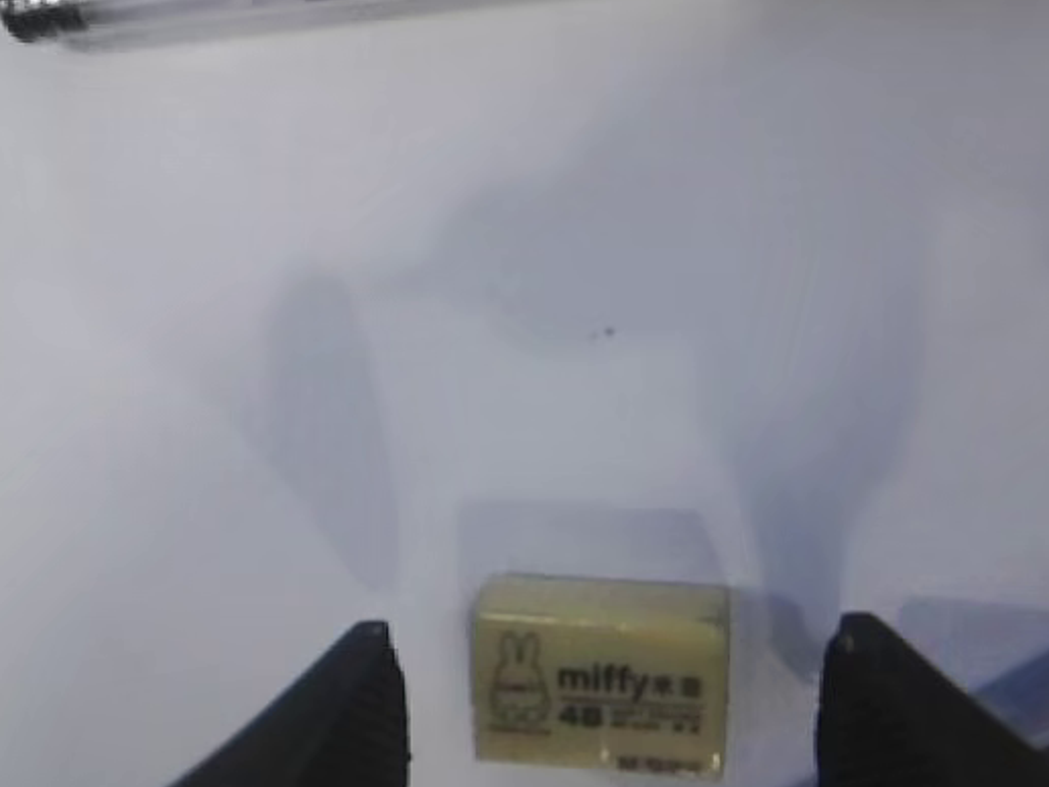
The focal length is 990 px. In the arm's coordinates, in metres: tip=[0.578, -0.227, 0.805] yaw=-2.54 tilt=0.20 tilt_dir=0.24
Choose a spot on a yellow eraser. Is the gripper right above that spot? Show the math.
Yellow eraser: pixel (600, 672)
Where the gripper would land: (605, 642)
Error right in the image ≈ -0.001 m
Error up in the image ≈ -0.003 m
Image right, in the arm's axes = (cos(yaw), sin(yaw)) = (cos(-2.54), sin(-2.54)) = (-0.824, -0.566)
Image up, in the arm's axes = (-sin(yaw), cos(yaw)) = (0.566, -0.824)
Move = error right · image right + error up · image up = -0.001 · (-0.824, -0.566) + (-0.003) · (0.566, -0.824) = (-0.001, 0.003) m
New position = tip + move = (0.578, -0.227) + (-0.001, 0.003) = (0.577, -0.224) m
Length of the move = √((-0.001)² + 0.003²) = 0.003 m
Lined up (within 0.02 m)? 0.003 < 0.02, so yes
